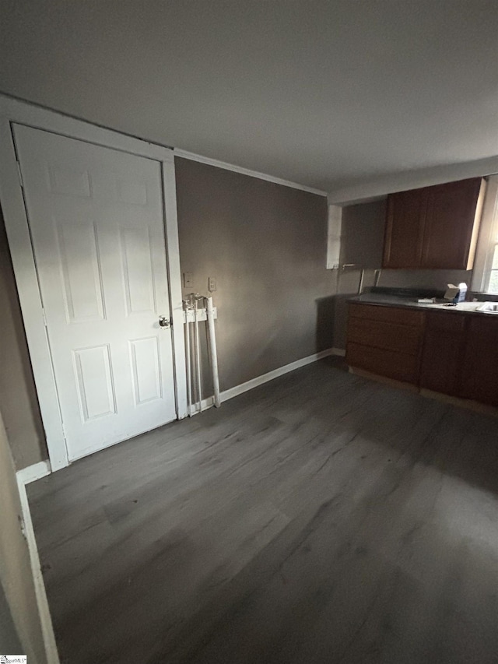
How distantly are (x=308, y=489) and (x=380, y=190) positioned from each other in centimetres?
313

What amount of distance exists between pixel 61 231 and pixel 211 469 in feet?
6.04

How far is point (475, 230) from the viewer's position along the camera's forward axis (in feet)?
9.34

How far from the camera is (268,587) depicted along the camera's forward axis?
127 cm

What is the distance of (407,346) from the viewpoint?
3.08 m

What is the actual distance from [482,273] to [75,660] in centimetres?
407

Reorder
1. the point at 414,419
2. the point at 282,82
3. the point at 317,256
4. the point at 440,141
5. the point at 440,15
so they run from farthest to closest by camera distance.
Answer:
1. the point at 317,256
2. the point at 414,419
3. the point at 440,141
4. the point at 282,82
5. the point at 440,15

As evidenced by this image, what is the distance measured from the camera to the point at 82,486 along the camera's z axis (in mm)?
1858

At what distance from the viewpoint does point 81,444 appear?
2.10 meters

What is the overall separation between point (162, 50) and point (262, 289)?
216cm

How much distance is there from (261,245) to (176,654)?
115 inches

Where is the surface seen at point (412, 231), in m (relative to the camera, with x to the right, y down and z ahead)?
(1.77, -1.09, 3.16)

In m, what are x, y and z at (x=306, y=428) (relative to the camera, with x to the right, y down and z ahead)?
(0.49, 0.82, 2.47)

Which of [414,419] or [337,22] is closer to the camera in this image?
[337,22]

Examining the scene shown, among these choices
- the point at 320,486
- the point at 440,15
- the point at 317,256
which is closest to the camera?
the point at 440,15

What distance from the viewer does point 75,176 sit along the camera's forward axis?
186cm

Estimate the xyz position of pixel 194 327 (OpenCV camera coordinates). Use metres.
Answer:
(-0.49, -0.04, 2.65)

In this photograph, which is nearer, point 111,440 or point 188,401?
point 111,440

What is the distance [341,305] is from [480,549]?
317 cm

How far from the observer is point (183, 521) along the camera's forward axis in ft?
5.27

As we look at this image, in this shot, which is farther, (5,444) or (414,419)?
(414,419)

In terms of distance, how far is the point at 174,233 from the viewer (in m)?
2.34

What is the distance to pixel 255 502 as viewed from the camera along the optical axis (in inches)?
67.9
